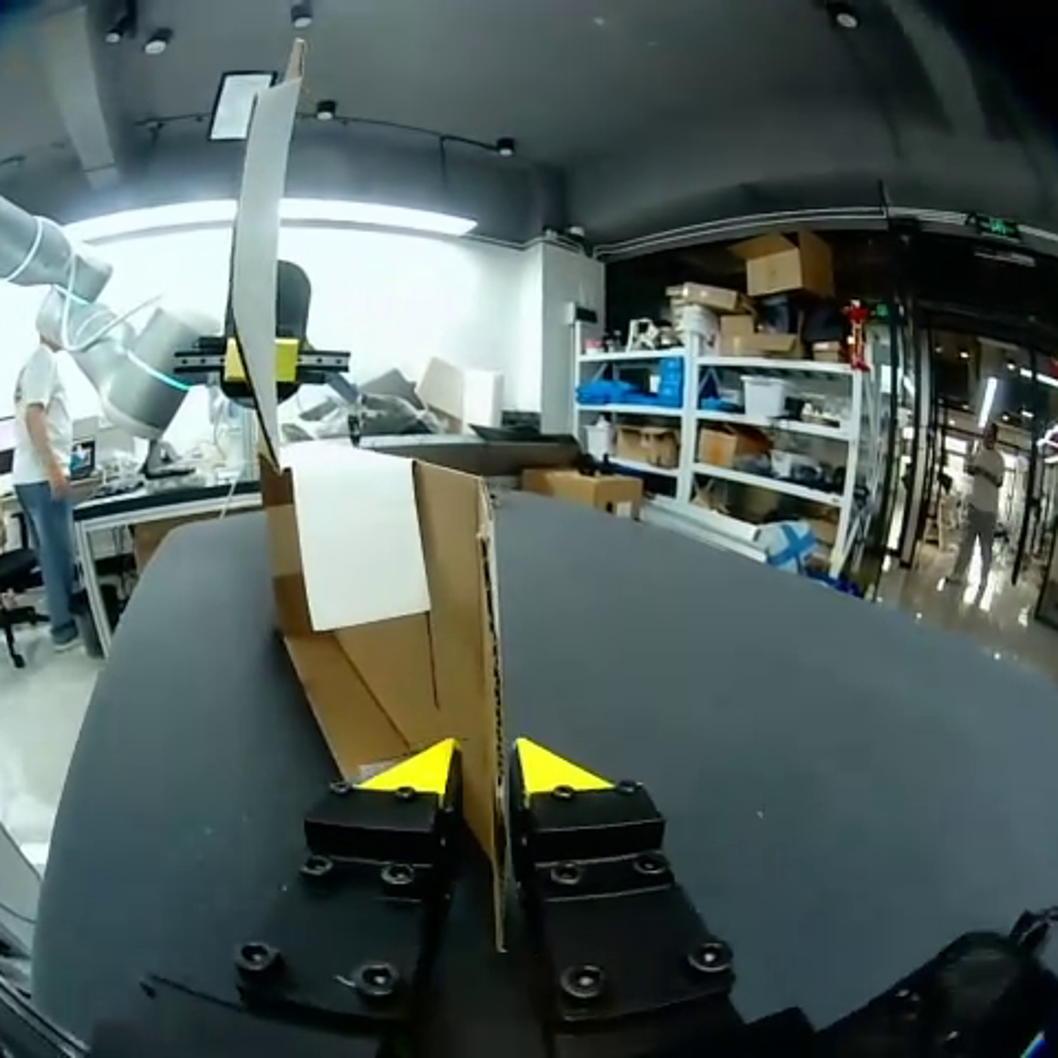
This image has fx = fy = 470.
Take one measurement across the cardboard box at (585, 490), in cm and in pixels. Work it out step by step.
Real size ≈ 61.7 cm
Edges: (524, 480), (641, 499)
Size in pixels = sqrt((641 - 524)^2 + (499 - 480)^2) = 119 px
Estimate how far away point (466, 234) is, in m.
3.07
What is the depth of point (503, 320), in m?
3.49
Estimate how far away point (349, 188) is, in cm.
232.2
